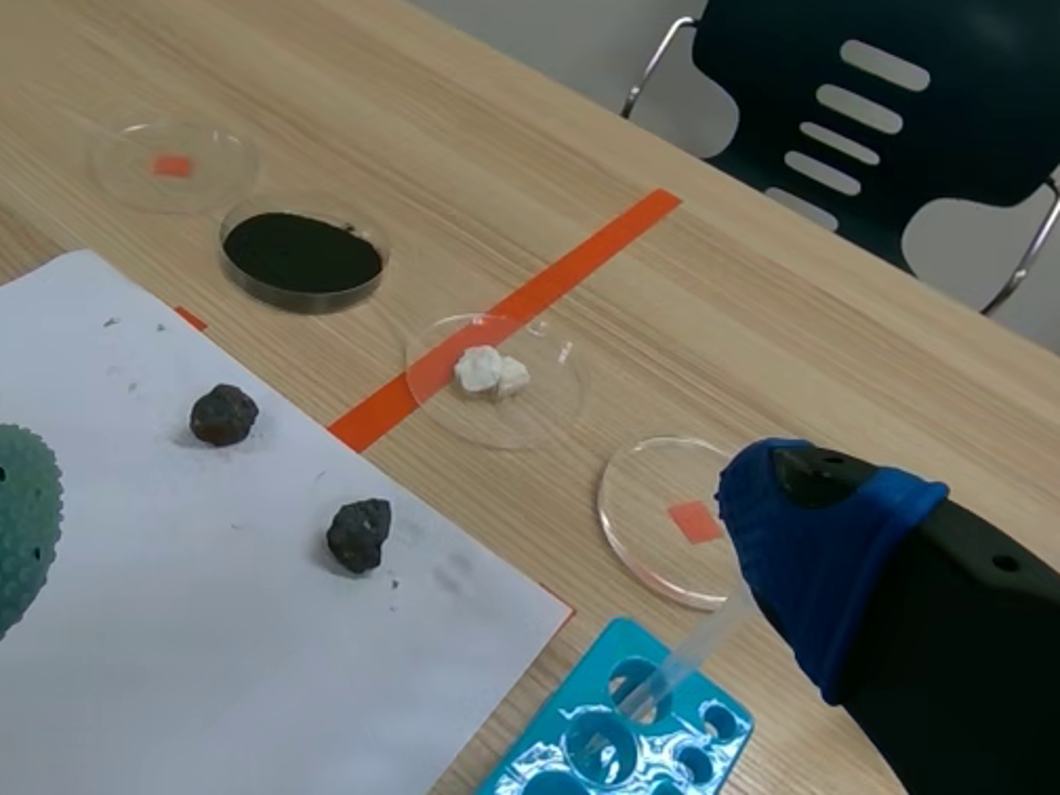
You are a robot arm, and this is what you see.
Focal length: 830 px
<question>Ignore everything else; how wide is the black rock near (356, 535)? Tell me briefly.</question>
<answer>Probably around 21mm.</answer>
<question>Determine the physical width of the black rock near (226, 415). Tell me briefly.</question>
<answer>About 26mm.</answer>
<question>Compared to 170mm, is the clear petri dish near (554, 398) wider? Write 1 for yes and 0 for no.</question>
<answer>0</answer>
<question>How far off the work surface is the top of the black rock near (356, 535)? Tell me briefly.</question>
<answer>Its top is 19mm up.</answer>
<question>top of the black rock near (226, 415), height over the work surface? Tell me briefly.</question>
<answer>Its top is 19mm up.</answer>
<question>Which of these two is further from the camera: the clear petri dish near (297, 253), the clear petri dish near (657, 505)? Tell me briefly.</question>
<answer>The clear petri dish near (297, 253) is farther.</answer>
